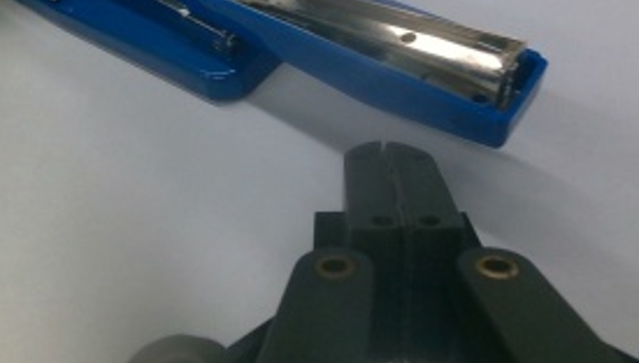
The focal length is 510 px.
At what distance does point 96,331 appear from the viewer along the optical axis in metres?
0.130

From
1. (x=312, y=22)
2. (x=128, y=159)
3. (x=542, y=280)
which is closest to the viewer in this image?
(x=542, y=280)

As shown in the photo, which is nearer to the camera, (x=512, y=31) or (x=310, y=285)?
(x=310, y=285)

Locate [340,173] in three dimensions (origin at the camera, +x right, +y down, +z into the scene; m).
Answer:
(0.006, -0.003, 0.147)

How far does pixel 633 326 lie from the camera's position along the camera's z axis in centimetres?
11.6

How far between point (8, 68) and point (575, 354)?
20.3 centimetres

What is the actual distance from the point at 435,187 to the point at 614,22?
0.130 m

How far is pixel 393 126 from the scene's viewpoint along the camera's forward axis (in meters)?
0.154

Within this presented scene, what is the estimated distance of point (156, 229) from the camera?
0.144 meters

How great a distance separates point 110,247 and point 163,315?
2.7cm

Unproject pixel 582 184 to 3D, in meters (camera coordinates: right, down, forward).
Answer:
(0.073, 0.001, 0.137)

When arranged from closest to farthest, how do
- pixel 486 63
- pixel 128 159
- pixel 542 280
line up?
pixel 542 280
pixel 486 63
pixel 128 159

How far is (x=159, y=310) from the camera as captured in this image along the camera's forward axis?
0.131m

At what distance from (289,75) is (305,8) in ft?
0.117

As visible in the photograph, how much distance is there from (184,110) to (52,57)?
0.063 metres

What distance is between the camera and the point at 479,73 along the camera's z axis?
0.112 m

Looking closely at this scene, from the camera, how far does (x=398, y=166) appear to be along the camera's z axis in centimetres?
9.6

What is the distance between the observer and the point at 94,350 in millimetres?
127

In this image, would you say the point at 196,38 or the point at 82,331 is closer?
the point at 82,331

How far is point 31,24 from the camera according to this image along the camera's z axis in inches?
7.84

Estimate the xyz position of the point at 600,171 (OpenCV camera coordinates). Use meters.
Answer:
(0.079, -0.003, 0.139)

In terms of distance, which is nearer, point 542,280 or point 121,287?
point 542,280

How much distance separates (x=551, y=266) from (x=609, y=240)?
0.017 m
